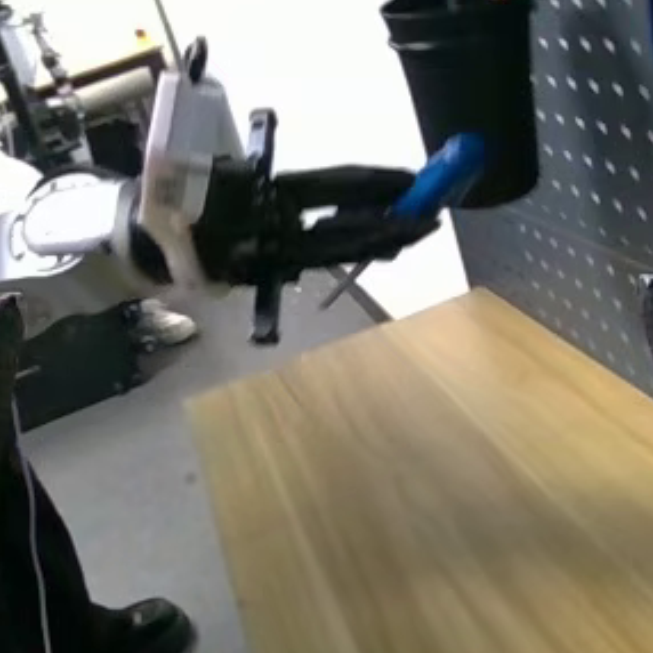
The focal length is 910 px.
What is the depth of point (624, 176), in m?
0.492
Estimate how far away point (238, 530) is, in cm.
57.3
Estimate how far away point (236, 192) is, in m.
0.423
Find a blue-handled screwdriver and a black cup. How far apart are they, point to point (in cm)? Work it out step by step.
Blue-handled screwdriver: at (455, 167), depth ≈ 42.8 cm
Black cup: at (464, 55), depth ≈ 46.3 cm
Difference across the image ≈ 6.2 cm
Depth difference = 46.3 − 42.8 = 3.5 cm
Distance = √(difference across the image² + depth difference²) = √(6.2² + 3.5²) = 7.1 cm
